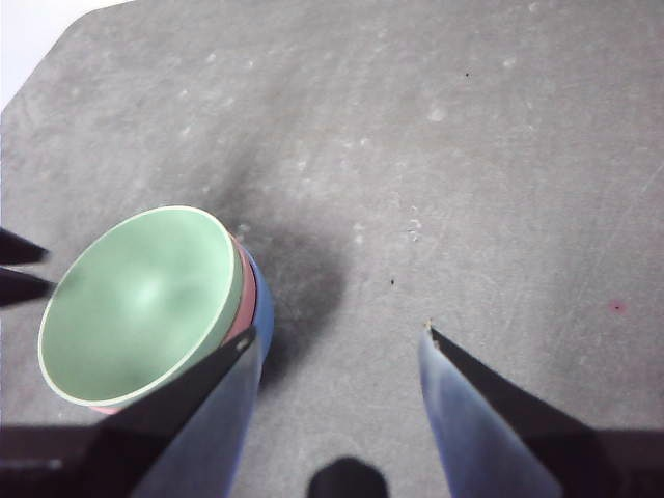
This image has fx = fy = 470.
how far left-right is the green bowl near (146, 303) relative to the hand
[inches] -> Just about 6.4 inches left.
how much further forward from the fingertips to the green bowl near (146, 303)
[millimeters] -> 236 millimeters ahead.
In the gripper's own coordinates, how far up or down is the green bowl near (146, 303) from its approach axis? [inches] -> You'd move 4.5 inches down.
